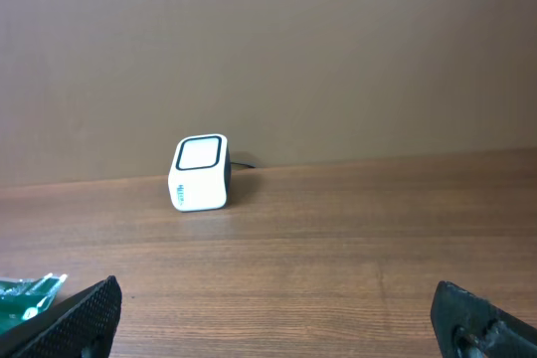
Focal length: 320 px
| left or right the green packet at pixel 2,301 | left |
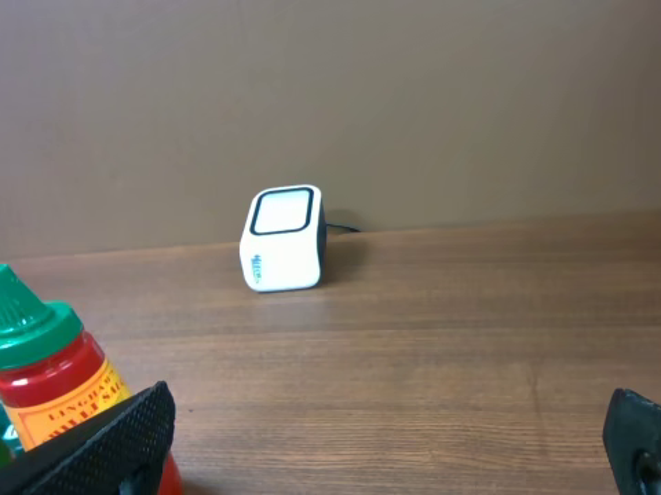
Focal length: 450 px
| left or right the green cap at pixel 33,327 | left |
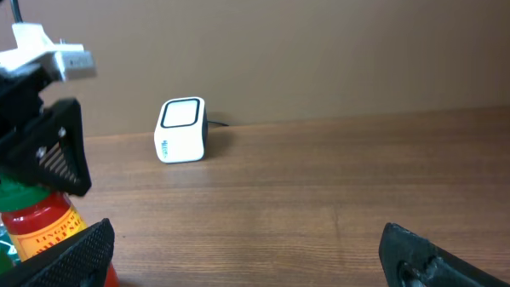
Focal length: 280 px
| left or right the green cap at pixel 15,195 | left |
